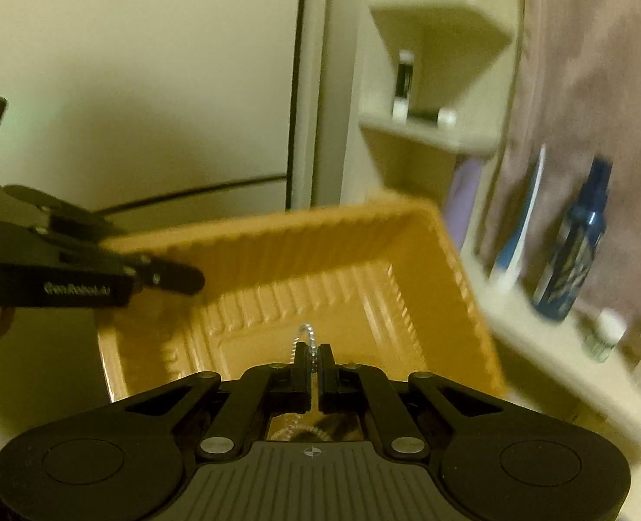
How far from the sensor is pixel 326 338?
25.4 cm

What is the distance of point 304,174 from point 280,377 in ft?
1.49

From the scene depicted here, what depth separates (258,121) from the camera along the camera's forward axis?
0.43 metres

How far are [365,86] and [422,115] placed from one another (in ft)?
0.22

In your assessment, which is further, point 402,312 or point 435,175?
point 435,175

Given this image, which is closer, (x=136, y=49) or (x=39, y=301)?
(x=39, y=301)

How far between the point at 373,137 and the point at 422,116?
0.231 feet

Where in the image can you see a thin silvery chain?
[312,344]

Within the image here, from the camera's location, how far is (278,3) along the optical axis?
34.5 cm

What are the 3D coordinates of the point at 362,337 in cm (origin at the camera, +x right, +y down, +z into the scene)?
(3.6, 6.4, 26.4)

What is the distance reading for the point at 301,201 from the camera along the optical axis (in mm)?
532

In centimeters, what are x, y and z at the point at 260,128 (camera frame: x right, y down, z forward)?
(-8.7, -19.5, 44.2)

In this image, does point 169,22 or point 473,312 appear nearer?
point 473,312

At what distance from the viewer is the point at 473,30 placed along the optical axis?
10.09 inches

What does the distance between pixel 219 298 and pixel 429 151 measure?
0.965ft

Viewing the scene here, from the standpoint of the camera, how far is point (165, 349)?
198 millimetres

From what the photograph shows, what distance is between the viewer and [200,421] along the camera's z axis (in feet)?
0.22

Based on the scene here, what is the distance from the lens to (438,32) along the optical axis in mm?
294
